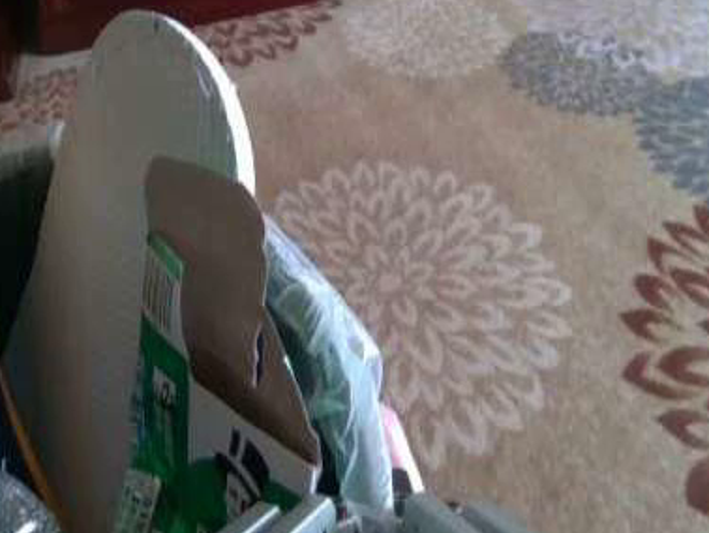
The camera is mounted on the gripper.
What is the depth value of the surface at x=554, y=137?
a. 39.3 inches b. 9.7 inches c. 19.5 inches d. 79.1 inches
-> a
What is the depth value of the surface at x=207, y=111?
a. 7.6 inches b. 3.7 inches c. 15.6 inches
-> a
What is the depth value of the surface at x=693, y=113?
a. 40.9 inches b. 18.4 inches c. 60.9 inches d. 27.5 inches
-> a
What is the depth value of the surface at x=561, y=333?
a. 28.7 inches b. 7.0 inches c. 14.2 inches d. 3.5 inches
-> a
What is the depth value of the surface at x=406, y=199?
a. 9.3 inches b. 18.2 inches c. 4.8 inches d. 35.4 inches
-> d
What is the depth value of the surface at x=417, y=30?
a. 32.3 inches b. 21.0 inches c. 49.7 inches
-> c
